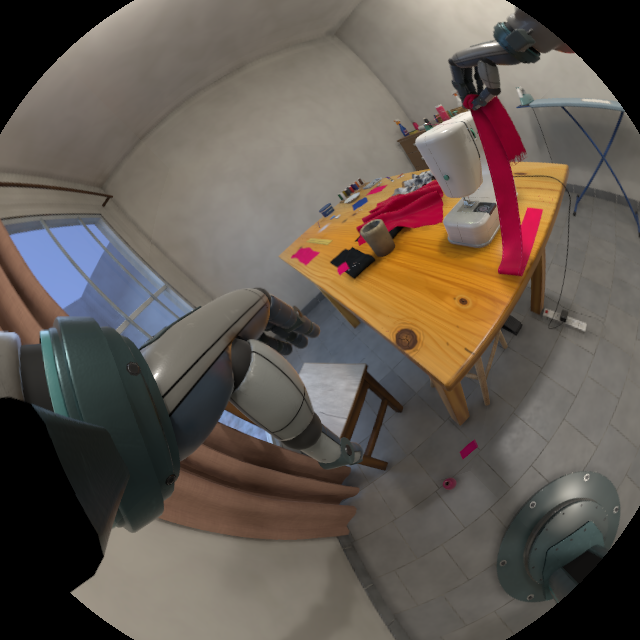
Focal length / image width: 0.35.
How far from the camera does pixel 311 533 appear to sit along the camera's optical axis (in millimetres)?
572

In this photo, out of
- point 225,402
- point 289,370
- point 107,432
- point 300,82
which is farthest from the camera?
point 300,82

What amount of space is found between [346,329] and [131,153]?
2568 mm

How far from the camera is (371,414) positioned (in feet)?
3.726

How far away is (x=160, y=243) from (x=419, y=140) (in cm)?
206.3

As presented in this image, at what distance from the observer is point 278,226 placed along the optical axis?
6.177 feet

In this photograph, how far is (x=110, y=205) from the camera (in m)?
1.119

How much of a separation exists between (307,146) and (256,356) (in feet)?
7.420

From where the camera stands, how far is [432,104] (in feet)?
4.392

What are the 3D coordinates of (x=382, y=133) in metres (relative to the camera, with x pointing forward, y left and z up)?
(1.769, -0.683, 2.037)

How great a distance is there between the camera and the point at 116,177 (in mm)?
1109

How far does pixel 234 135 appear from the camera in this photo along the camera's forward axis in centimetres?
138.9

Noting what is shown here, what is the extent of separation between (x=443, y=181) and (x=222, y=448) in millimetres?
904

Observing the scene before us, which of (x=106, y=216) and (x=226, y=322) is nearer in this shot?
(x=226, y=322)

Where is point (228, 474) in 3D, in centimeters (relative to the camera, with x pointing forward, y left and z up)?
(48.7, 25.8, -43.6)

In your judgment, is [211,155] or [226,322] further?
[211,155]

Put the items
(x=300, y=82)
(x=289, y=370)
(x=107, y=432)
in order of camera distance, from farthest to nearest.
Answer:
(x=300, y=82) > (x=289, y=370) > (x=107, y=432)

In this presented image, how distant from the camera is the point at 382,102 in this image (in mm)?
1591

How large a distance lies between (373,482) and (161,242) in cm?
232.9

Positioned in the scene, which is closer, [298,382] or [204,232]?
[298,382]

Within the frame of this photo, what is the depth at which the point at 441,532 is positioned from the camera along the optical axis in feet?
1.647

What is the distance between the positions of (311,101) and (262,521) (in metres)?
2.922

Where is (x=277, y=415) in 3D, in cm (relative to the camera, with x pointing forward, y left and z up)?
(8.2, 1.7, -3.8)
